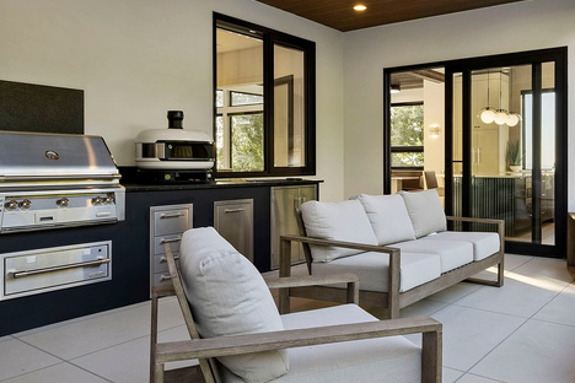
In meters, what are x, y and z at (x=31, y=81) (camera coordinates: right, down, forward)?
(-1.93, -0.85, 4.00)

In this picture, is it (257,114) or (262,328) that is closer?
(262,328)

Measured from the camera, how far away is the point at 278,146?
6.13 metres

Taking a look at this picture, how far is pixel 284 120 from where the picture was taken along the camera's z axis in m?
6.22

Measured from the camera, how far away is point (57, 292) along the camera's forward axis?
349 centimetres

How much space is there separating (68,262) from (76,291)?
230 millimetres

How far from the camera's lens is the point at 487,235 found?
4.21 meters

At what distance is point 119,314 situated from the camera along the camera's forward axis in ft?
12.2

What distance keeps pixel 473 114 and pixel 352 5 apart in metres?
1.98

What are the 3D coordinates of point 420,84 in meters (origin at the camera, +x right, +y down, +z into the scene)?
(2.65, -2.12, 9.53)

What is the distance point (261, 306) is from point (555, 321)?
261 centimetres

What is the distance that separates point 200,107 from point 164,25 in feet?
2.79

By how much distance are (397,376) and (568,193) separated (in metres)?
4.53

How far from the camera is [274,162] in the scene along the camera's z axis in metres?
6.08

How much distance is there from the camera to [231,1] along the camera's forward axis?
547 centimetres

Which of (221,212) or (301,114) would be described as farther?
(301,114)

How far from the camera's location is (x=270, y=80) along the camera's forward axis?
235 inches

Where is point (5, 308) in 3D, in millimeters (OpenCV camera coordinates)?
(-1700, 708, 3261)

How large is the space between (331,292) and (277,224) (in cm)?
200

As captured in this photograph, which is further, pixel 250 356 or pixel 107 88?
pixel 107 88

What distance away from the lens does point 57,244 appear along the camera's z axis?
11.4ft

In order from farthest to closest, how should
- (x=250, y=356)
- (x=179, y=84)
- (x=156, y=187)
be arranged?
1. (x=179, y=84)
2. (x=156, y=187)
3. (x=250, y=356)

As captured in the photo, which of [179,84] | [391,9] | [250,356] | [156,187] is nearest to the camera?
[250,356]
